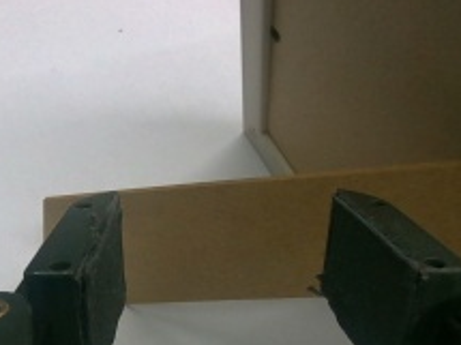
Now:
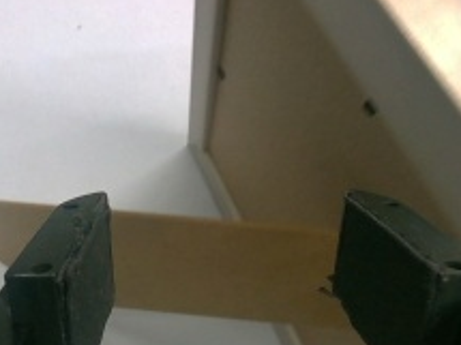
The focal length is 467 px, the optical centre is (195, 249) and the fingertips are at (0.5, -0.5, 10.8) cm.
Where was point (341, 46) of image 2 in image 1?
out of view
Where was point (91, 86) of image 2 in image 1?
[138, 85]
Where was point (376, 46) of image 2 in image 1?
out of view
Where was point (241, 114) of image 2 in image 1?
[304, 75]
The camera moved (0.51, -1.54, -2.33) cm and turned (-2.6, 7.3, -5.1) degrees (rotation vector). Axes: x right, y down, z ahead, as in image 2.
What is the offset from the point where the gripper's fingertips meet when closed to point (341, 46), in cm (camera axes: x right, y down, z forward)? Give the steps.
In image 1: out of view, so can't triangulate
Depth by eye ~ 12.7 cm
Right of the camera = (x - centre x) * depth / focal length = (341 - 195) * 12.7 / 467 = 4.0 cm
Down from the camera = (y - centre y) * depth / focal length = (46 - 249) * 12.7 / 467 = -5.5 cm
From the fingertips = (right, down, depth) - fingertips = (4.0, -5.5, 12.7) - (0.5, -0.5, 10.8) = (3.5, -5.0, 1.9) cm
Is that point where the fingertips would close? no
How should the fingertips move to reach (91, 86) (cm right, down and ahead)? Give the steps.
In image 1: (138, 85)
Lens distortion: small
With the camera's turn undone = (138, 85) rotated by (2.6, -7.3, 5.1) degrees = (91, 49)
Disparity in y = 49 - 86 = -37 px
Pixels from centre = 49 - 249 = -200 px
Depth = (focal length * move down - pixels from centre * move ahead) / disparity = (467 * (-1.54) - (-200) * (-2.33)) / (-37) = (-719.18 - 466) / (-37) = -1185.18 / (-37) = 32.0 cm
Right of the camera = (x - centre x) * depth / focal length = (91 - 195) * 32.0 / 467 = -7.1 cm
Down from the camera = (y - centre y) * depth / focal length = (86 - 249) * 32.0 / 467 = -11.2 cm
From the fingertips = (right, down, depth) - fingertips = (-7.1, -11.2, 32.0) - (0.5, -0.5, 10.8) = (-7.6, -10.7, 21.2) cm
Is that point where the fingertips would close? no
